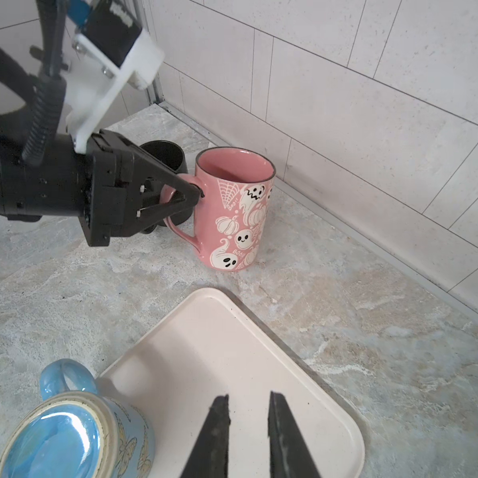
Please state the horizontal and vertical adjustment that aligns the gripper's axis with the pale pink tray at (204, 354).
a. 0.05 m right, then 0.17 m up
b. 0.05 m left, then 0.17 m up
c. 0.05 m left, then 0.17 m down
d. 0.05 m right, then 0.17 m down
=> c
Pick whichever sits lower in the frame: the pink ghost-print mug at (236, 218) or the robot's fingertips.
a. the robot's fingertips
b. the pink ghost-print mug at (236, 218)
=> a
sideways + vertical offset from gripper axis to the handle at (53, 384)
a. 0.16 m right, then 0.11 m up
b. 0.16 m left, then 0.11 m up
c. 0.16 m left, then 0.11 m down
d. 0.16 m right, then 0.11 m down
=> c
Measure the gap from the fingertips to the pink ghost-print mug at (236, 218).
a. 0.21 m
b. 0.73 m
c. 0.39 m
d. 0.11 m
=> a
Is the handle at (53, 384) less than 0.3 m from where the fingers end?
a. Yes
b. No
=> a
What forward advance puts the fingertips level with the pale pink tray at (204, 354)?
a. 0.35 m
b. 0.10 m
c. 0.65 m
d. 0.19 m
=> d
